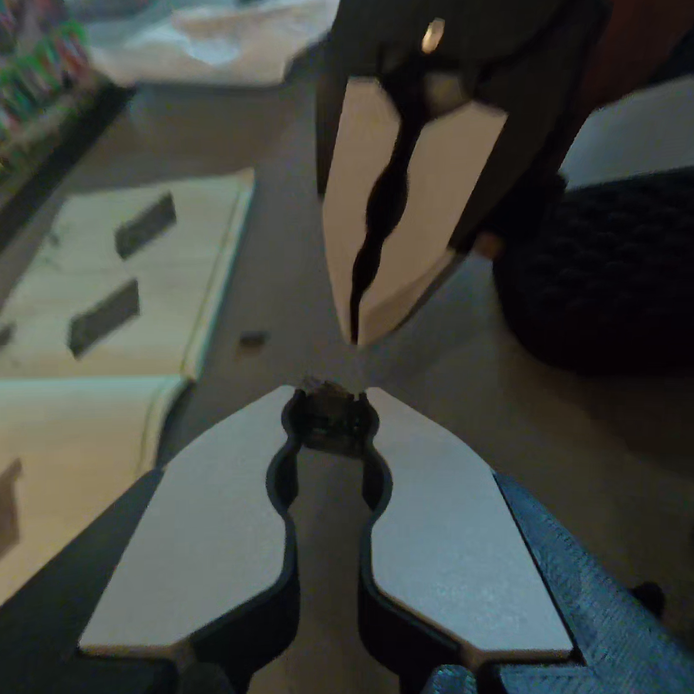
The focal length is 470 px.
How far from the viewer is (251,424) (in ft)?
0.347

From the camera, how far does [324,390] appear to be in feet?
0.478

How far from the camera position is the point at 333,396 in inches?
5.68

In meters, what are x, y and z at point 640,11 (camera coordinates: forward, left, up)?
(0.180, -0.095, 0.106)

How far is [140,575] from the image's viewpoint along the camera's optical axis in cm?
6.6

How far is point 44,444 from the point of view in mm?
258

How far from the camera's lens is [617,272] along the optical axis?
26.3 centimetres

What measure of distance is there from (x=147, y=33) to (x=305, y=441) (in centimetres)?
59.8

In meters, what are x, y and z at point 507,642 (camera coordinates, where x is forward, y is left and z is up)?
(0.058, -0.022, -0.040)

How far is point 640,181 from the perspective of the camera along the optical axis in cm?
30.0

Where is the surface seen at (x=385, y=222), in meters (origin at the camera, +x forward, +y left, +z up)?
(0.197, -0.014, 0.045)

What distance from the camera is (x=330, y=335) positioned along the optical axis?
0.297 metres

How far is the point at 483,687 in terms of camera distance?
0.184 ft
